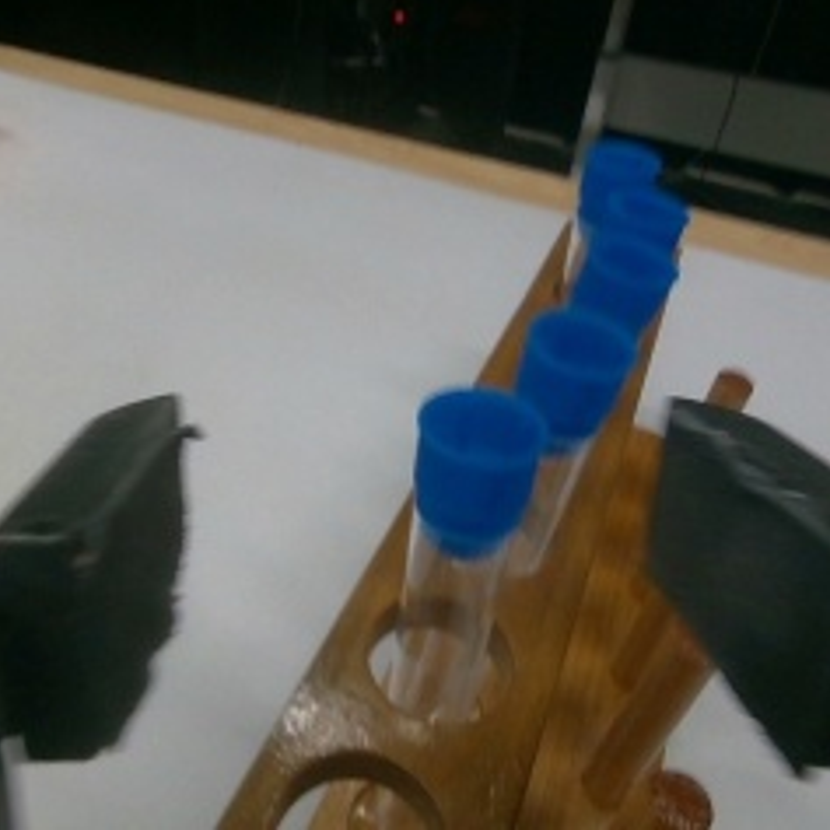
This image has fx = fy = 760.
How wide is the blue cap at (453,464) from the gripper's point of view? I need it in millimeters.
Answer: About 15 mm.
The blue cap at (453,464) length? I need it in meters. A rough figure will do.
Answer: close to 0.02 m
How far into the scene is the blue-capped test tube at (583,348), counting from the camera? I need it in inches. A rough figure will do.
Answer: The blue-capped test tube at (583,348) sits about 5 in away.
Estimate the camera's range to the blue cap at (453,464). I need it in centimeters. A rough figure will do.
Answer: About 9 cm from the camera.
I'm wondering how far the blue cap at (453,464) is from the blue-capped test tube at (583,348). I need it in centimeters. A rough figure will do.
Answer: My estimate is 4 cm.
